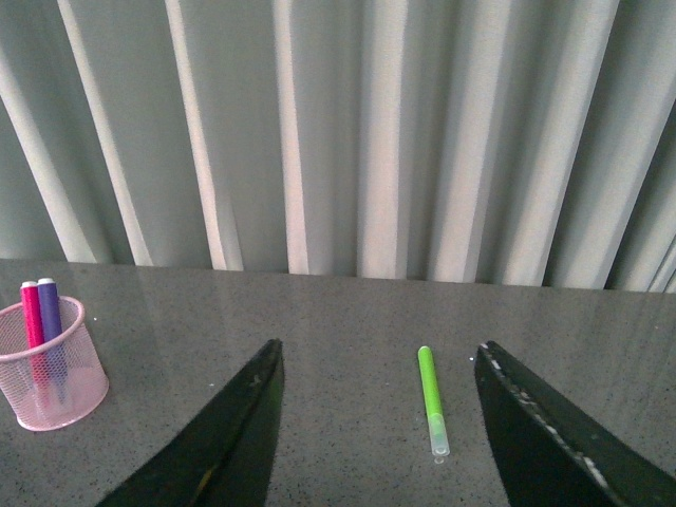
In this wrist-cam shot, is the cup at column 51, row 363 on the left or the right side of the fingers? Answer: Measured against the claw, the cup at column 51, row 363 lies left.
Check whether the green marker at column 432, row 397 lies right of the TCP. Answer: Yep
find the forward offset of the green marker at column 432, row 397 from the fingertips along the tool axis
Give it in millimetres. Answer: In the pointing direction, the distance still to close between the jaws and the green marker at column 432, row 397 is 220 mm.
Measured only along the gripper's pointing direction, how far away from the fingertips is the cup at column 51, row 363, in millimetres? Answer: The gripper's remaining advance to be level with the cup at column 51, row 363 is 197 mm.
